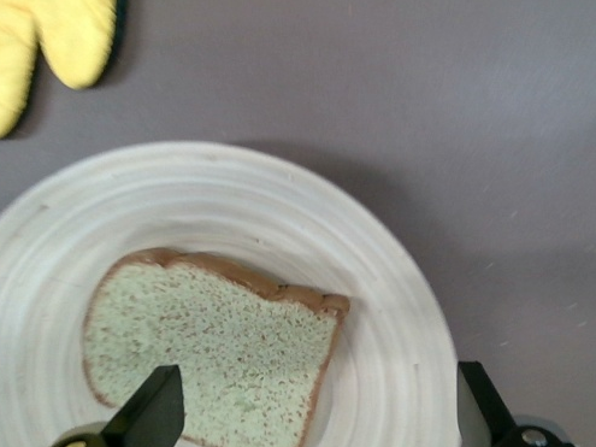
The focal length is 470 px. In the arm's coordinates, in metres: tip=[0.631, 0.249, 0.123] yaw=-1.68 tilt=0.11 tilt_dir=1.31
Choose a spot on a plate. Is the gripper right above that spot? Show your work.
Plate: at (383, 272)
Where the gripper would land: (347, 292)
Gap right in the image ~ 0.020 m
Gap up in the image ~ 0.013 m
Image right, in the arm's axes = (cos(yaw), sin(yaw)) = (cos(-1.68), sin(-1.68)) = (-0.109, -0.994)
Image up, in the arm's axes = (-sin(yaw), cos(yaw)) = (0.994, -0.109)
Move = gap right * image right + gap up * image up = 0.020 * (-0.109, -0.994) + 0.013 * (0.994, -0.109) = (0.011, -0.021) m
Goal = tip + move = (0.631, 0.249) + (0.011, -0.021) = (0.642, 0.228) m
Distance to move = sqrt(0.011**2 + (-0.021)**2) = 0.024 m
Lined up (within 0.02 m)? 0.024 >= 0.02, so no
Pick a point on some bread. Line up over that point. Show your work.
Bread: at (217, 345)
Where the gripper would land: (347, 292)
Gap right in the image ~ -0.077 m
Gap up in the image ~ -0.034 m
Image right, in the arm's axes = (cos(yaw), sin(yaw)) = (cos(-1.68), sin(-1.68)) = (-0.109, -0.994)
Image up, in the arm's axes = (-sin(yaw), cos(yaw)) = (0.994, -0.109)
Move = gap right * image right + gap up * image up = -0.077 * (-0.109, -0.994) + (-0.034) * (0.994, -0.109) = (-0.025, 0.080) m
Goal = tip + move = (0.631, 0.249) + (-0.025, 0.080) = (0.606, 0.329) m
Distance to move = sqrt((-0.025)**2 + 0.080**2) = 0.084 m
Already lined up (within 0.02 m)? 0.084 >= 0.02, so no
